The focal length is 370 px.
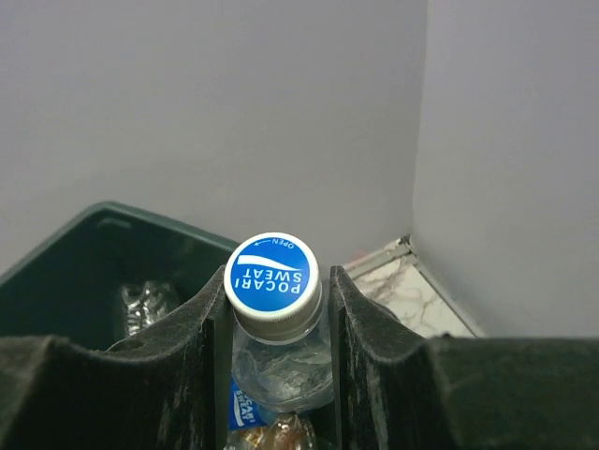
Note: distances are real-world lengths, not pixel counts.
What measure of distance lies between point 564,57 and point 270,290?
34.5cm

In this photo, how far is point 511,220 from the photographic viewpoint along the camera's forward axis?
1.436 ft

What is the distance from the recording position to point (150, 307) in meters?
0.369

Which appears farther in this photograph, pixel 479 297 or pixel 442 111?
pixel 479 297

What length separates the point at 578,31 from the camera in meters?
0.290

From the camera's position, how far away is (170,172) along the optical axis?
438mm

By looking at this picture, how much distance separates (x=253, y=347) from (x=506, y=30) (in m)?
0.380

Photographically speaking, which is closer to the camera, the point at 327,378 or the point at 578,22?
the point at 327,378

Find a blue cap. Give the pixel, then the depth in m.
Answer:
[273, 274], 0.112 m

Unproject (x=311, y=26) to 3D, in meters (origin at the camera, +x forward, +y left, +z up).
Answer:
(0.394, -0.009, 0.217)

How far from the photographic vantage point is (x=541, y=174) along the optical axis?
0.373 m

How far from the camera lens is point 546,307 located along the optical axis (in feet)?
1.434

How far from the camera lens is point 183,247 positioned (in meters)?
0.325

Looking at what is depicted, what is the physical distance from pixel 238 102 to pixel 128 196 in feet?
0.562

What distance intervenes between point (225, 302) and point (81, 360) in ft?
0.218

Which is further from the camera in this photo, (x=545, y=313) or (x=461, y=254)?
(x=461, y=254)

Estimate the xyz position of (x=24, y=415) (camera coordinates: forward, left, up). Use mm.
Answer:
(35, 27, -18)

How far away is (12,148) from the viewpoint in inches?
14.01
